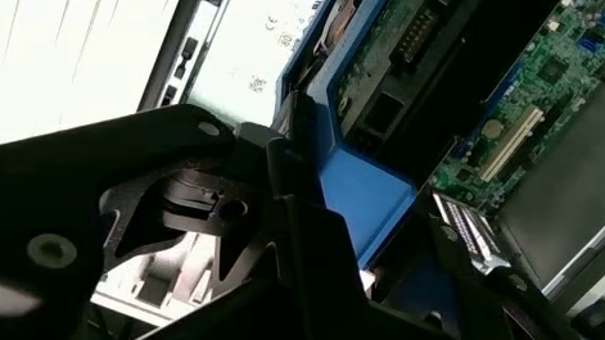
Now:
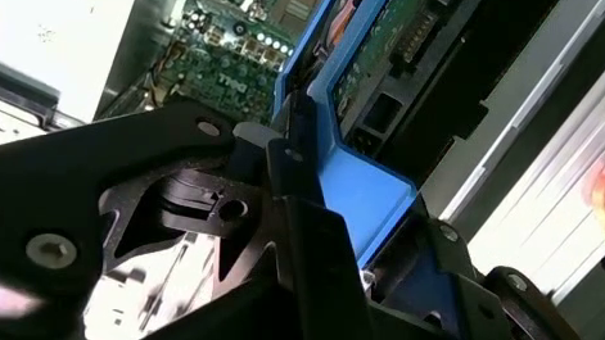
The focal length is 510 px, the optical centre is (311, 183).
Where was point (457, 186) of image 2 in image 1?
[604, 216]
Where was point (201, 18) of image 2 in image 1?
hidden
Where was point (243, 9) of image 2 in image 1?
hidden
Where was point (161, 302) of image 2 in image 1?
hidden
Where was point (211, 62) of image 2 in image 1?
hidden
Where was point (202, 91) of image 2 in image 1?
hidden
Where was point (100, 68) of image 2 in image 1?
hidden
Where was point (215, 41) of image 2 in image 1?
hidden
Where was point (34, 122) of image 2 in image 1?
hidden
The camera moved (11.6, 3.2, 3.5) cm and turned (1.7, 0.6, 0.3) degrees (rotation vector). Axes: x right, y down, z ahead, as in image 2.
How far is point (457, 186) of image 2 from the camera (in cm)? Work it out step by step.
Same point in image 1: (604, 216)
Lens distortion: small
Without the rotation = (604, 216) rotated by (-1.7, -0.6, -0.3) degrees = (598, 229)
Shift in x = 598 − 457 = 141 px
Pixels from centre = 598 − 311 = 287 px
Depth = (focal length × move right − pixels from centre × move ahead) / shift = (510 × 11.6 − 287 × 3.5) / 141 = (5916 − 1004.5) / 141 = 4911.5 / 141 = 34.8 cm
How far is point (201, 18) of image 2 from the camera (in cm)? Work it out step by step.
Same point in image 1: hidden, so can't triangulate
Depth ≈ 42.2 cm
